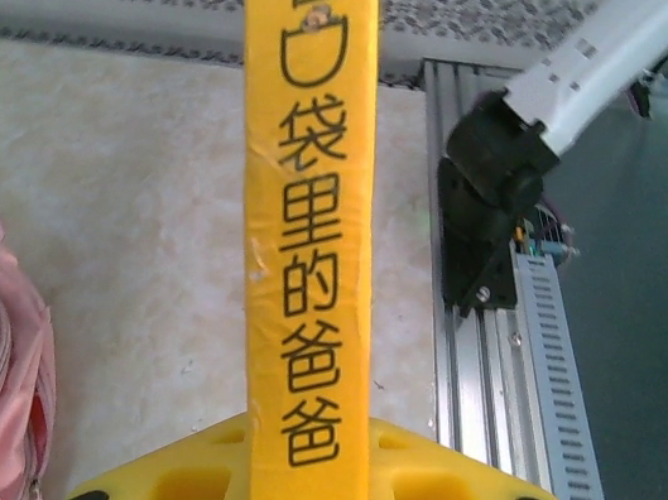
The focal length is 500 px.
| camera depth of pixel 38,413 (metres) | 0.352 |
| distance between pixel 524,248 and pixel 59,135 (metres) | 0.545 |
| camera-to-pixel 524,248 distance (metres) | 0.535 |
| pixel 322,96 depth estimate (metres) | 0.052 |
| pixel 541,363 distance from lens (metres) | 0.456 |
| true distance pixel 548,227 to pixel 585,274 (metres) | 0.061 |
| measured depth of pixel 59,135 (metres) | 0.575 |
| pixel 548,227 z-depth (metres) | 0.547 |
